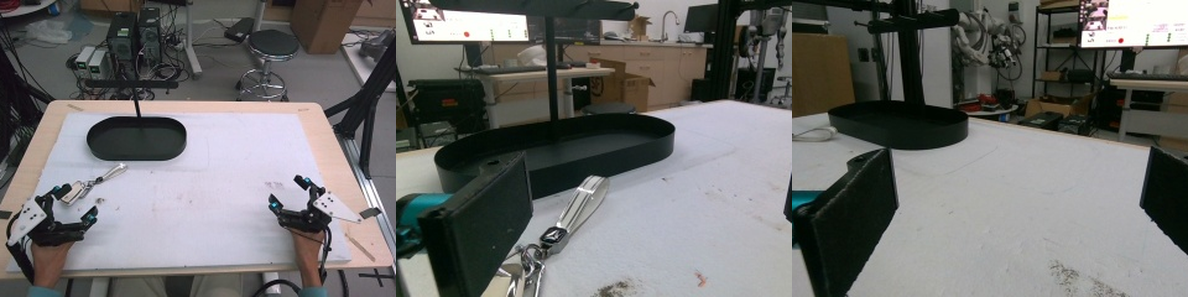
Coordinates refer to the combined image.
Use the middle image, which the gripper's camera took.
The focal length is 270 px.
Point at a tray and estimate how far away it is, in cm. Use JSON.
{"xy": [554, 154], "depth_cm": 35.8}
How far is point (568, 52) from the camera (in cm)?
236.8
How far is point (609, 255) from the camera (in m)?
0.186
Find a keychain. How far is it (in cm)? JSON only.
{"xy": [573, 217], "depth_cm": 22.0}
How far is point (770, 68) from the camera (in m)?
3.869
